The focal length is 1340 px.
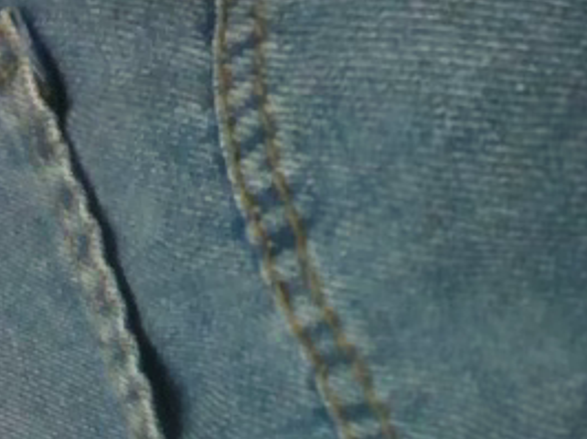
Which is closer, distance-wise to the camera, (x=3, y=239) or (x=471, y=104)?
(x=471, y=104)

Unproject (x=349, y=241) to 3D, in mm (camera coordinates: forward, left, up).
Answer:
(151, -6, -2)

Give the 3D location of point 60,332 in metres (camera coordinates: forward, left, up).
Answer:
(0.195, 0.034, -0.016)

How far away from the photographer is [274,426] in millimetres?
165

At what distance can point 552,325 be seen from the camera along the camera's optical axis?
0.461 ft

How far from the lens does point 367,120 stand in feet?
0.489

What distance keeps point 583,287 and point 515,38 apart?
27 mm

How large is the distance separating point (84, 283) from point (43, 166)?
0.017 metres

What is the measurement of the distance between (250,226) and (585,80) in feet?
0.138

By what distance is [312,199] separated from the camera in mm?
152

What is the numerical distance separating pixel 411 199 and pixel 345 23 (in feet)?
0.069

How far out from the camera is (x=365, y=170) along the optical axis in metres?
0.149

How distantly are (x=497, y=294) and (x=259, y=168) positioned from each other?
0.102 ft

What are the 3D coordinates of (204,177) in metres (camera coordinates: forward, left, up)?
(0.162, 0.011, 0.005)

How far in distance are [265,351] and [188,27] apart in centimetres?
4.1

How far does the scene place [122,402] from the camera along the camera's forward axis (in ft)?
0.619

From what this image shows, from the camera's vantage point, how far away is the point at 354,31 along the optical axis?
150 mm

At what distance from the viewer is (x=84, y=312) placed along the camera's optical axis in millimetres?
190

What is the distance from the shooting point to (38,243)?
7.70 inches

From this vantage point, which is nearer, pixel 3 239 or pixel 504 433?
pixel 504 433
